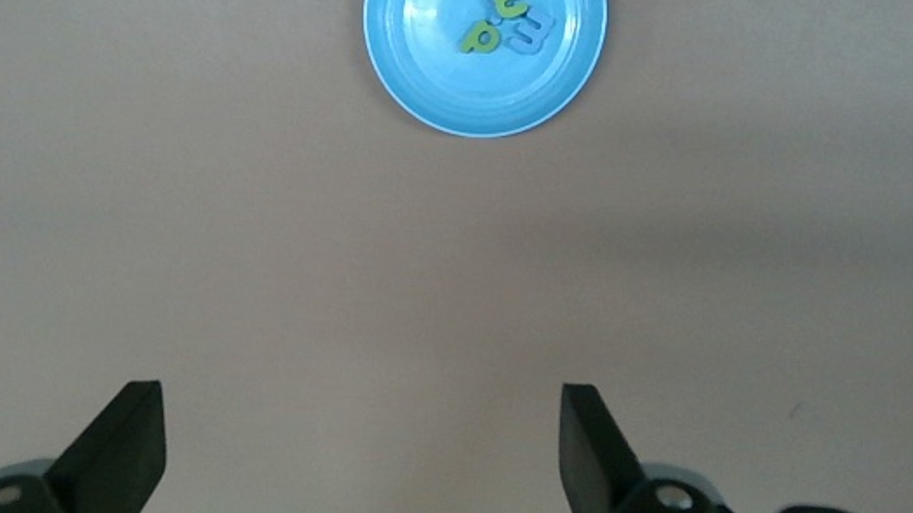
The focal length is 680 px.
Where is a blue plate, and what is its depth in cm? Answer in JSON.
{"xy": [486, 7], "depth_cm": 57.2}
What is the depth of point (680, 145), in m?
0.585
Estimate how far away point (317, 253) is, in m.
0.628
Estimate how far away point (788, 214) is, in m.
0.588
